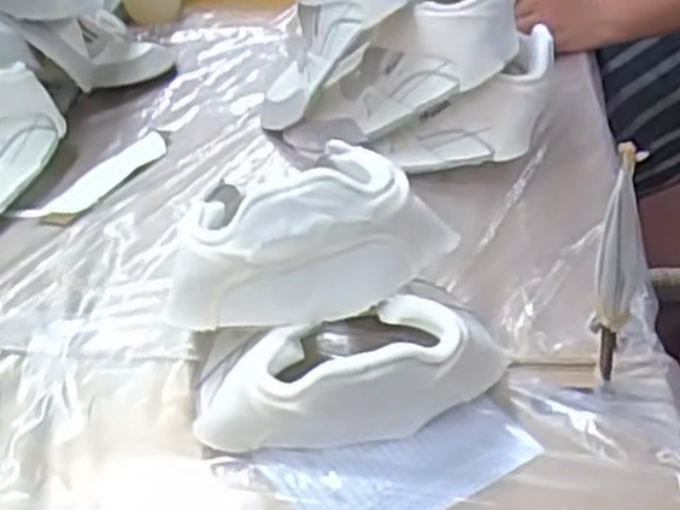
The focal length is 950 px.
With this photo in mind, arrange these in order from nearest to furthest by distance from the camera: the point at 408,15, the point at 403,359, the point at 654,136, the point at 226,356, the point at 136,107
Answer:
the point at 403,359 < the point at 226,356 < the point at 408,15 < the point at 136,107 < the point at 654,136

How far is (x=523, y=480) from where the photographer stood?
0.549m

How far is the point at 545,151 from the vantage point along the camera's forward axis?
2.687 feet

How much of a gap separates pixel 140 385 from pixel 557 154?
41.1 cm

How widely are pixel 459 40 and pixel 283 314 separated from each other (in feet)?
1.009

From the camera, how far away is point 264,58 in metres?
1.009

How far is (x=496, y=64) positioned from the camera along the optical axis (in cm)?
76.6

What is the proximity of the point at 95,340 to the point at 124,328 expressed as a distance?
0.023 metres

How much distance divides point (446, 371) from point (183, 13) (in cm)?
71.9

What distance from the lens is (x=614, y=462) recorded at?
0.556 meters

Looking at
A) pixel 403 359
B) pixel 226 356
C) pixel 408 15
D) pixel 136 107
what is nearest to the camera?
pixel 403 359

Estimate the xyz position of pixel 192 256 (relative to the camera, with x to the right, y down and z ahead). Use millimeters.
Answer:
(-88, 1, 563)

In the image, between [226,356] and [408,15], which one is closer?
[226,356]

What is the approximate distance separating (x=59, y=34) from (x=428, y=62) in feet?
1.152

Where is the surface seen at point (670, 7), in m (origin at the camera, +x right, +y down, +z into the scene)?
(0.339, -0.253, 0.985)

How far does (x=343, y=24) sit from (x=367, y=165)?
0.698 ft

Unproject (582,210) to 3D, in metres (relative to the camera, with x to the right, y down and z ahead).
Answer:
(0.194, -0.036, 0.767)

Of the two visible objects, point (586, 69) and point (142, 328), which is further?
point (586, 69)

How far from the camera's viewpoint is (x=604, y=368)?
569 millimetres

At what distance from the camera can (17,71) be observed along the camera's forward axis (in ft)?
2.682

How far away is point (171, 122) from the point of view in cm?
91.0

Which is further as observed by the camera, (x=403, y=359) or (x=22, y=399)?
(x=22, y=399)

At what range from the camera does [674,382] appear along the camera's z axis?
0.604m
